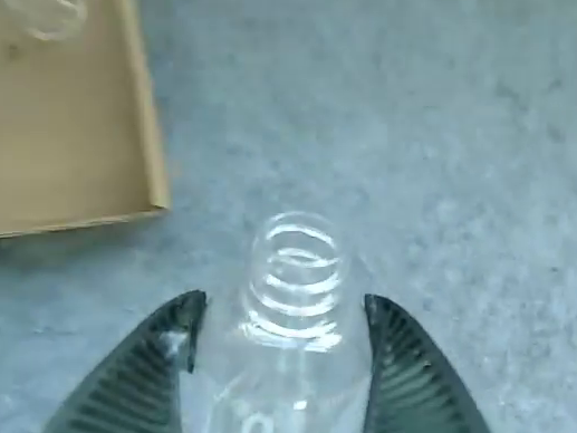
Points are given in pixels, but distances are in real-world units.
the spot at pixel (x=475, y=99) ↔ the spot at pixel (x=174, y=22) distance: 173 mm
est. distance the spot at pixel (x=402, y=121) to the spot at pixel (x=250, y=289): 127 mm
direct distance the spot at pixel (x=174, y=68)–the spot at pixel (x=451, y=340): 217 mm
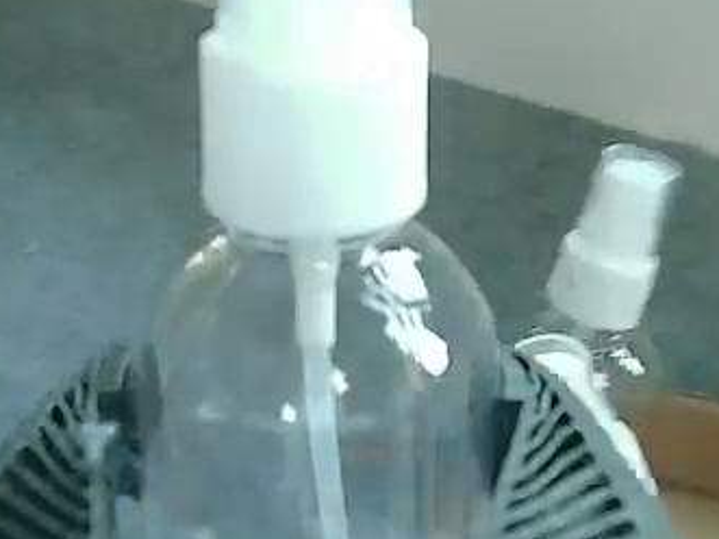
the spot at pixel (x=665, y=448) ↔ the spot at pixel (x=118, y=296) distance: 225 mm
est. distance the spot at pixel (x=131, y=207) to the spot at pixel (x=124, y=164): 36 mm
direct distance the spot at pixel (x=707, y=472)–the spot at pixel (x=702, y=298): 95 mm
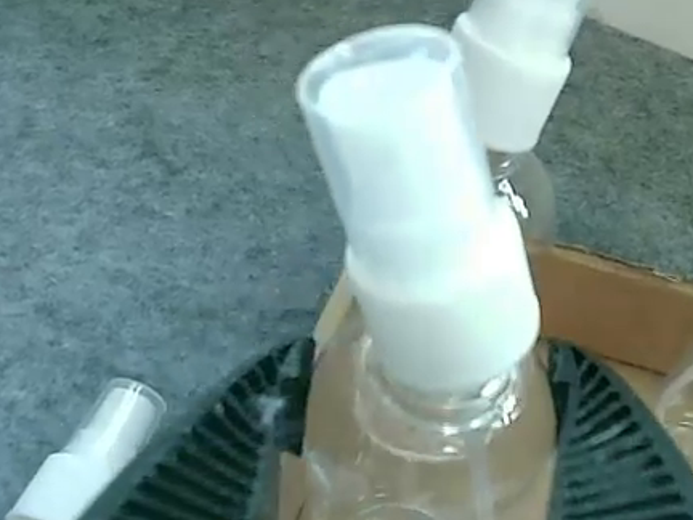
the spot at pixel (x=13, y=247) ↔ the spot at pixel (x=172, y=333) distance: 65 mm
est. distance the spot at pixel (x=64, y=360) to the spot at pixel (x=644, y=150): 226 mm
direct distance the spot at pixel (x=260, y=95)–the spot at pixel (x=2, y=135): 97 mm
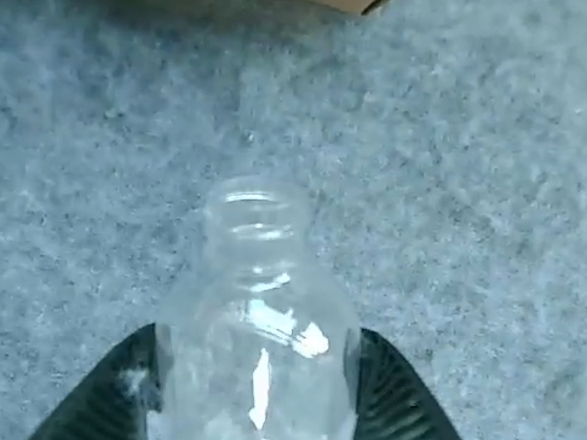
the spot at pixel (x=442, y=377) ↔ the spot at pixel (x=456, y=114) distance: 102 mm
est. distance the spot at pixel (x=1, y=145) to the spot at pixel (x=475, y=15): 171 mm
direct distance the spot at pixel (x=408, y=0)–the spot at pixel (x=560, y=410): 173 mm
